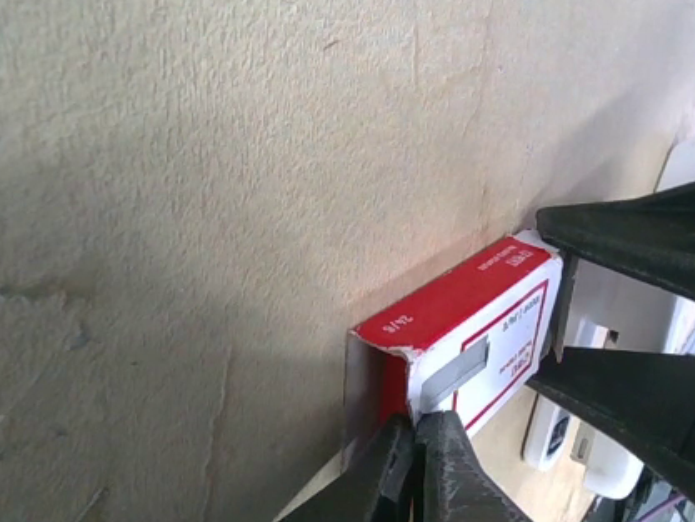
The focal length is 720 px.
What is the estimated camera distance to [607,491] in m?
0.250

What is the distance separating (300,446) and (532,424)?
0.479 feet

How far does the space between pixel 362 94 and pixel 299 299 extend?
35 millimetres

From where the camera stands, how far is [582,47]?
19.4 cm

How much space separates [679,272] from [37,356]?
0.137 meters

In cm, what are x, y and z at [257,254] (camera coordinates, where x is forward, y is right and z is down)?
(11.1, -1.3, -0.1)

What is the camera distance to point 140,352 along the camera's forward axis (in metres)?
0.098

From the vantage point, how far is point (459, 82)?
0.145 m

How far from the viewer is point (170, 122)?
3.62 inches

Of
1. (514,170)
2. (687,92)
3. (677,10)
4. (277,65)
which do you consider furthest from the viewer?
(687,92)

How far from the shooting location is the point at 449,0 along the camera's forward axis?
0.134 metres

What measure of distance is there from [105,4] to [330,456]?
0.095m

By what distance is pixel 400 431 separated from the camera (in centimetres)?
12.7

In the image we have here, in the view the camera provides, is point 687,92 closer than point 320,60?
No

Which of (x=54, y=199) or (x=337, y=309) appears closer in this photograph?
(x=54, y=199)

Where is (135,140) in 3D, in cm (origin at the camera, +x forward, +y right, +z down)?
(8.9, -2.4, -1.4)

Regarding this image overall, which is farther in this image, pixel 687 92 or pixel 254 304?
pixel 687 92

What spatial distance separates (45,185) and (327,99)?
0.153 feet

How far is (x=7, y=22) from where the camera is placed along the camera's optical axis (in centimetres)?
7.4

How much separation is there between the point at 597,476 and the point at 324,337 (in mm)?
166

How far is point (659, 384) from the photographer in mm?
200

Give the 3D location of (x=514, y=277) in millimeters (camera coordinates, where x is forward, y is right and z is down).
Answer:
(168, 40, 4)

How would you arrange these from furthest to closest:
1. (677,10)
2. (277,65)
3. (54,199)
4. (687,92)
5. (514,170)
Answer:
1. (687,92)
2. (677,10)
3. (514,170)
4. (277,65)
5. (54,199)
